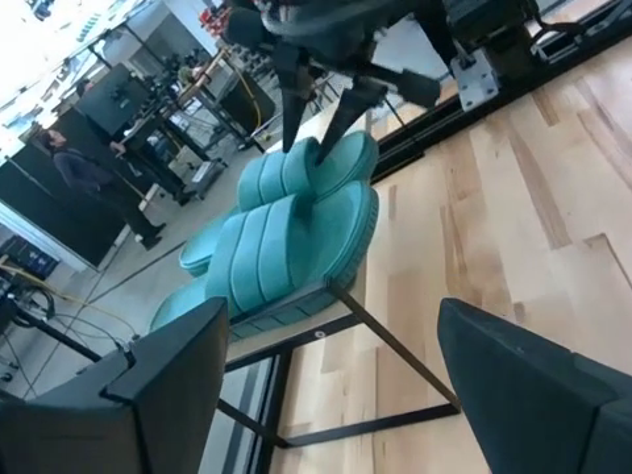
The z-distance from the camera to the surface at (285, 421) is 477 mm.
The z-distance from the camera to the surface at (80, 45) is 4286 mm.
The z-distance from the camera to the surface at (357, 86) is 346 mm.
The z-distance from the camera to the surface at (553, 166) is 466 mm.
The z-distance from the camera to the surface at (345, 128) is 367 mm.
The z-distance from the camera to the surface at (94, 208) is 4792 mm.
